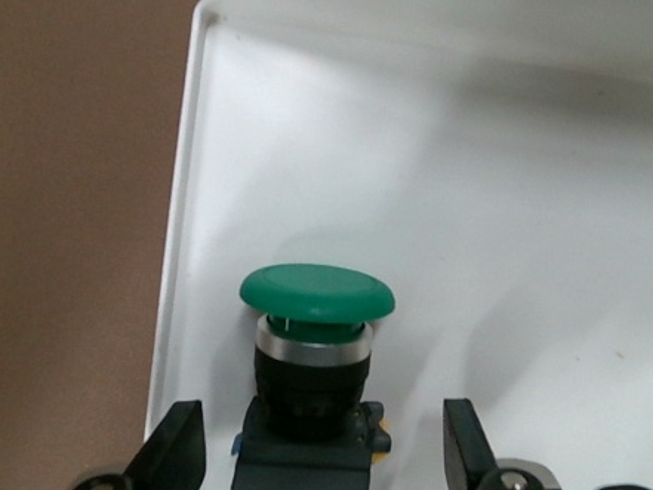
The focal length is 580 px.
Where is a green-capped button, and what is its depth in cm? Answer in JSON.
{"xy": [313, 301], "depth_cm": 12.9}
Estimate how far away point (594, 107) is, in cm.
16.3
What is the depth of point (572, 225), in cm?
16.5
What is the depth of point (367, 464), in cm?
13.4
